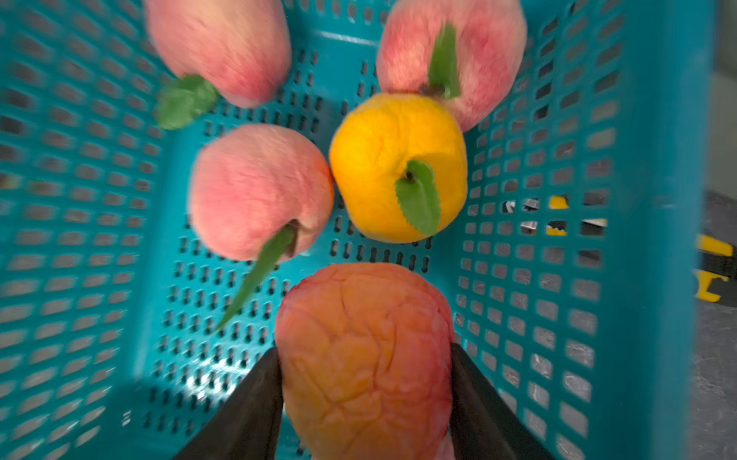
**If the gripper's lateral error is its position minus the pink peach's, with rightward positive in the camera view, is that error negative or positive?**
Positive

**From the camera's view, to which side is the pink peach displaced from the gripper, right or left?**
Left

